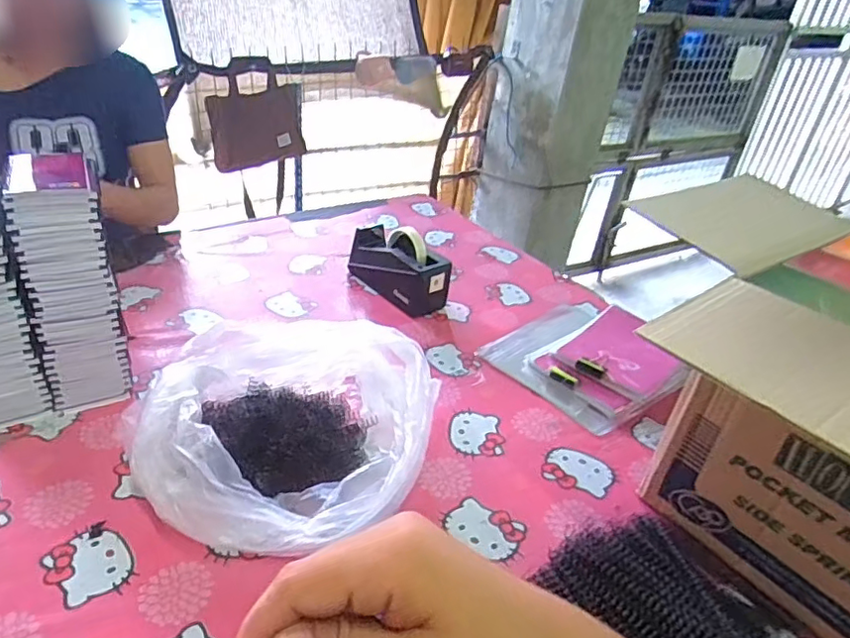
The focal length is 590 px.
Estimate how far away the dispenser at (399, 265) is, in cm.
104.6
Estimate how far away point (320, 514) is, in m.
0.64
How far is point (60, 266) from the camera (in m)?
0.69
